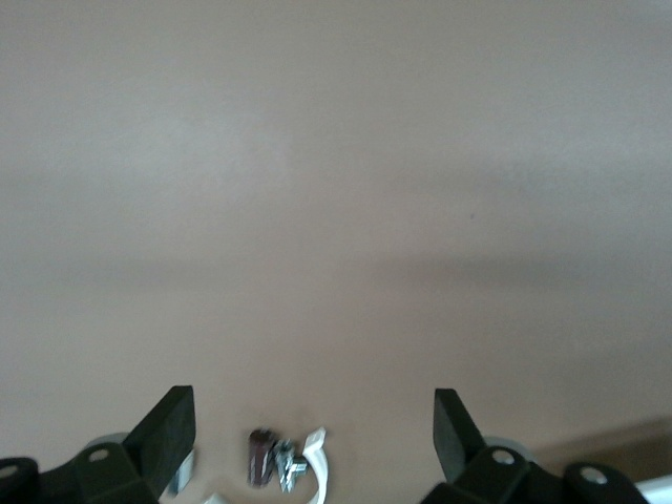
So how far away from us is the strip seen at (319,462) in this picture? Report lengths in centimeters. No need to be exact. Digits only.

48

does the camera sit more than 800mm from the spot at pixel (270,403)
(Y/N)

N

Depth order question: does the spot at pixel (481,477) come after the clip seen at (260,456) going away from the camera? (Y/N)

N

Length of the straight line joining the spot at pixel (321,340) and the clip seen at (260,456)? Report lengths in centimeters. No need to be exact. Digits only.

16

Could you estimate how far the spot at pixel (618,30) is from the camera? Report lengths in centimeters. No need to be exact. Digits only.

39

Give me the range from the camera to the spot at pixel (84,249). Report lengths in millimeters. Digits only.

450

